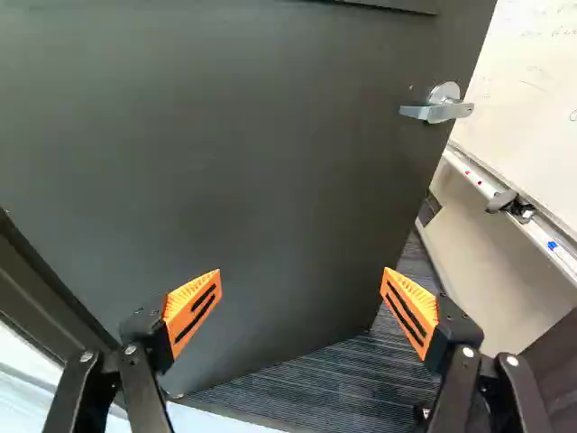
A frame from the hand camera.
the spot at pixel (410, 361) distance from viewpoint (cm)	97.0
distance from camera to the handle located at (439, 106) (cm)	41.4
the whiteboard located at (532, 99) depth (from camera) (cm)	72.7
closer to viewer the spot at pixel (461, 403) vs the door leaf located at (252, 180)	spot at pixel (461, 403)
the spot at pixel (215, 83) distance from viewpoint (cm)	32.8
the spot at pixel (168, 214) depth (from camera) (cm)	41.9
camera depth of the spot at pixel (447, 209) (cm)	150.3
farthest of the spot at pixel (457, 404) and the spot at pixel (365, 66)	spot at pixel (365, 66)
